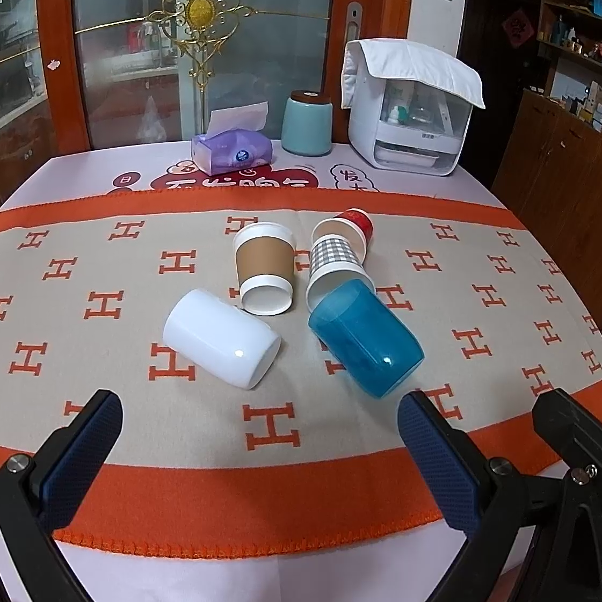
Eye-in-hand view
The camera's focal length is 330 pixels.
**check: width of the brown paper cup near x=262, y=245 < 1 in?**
No

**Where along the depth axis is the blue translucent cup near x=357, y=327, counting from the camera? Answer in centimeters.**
Approximately 28.8 cm

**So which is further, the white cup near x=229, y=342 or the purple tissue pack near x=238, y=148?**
The purple tissue pack

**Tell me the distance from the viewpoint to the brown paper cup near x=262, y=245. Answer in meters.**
Approximately 0.349 m

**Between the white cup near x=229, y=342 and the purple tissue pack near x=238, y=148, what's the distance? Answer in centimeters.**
Approximately 44.0 cm

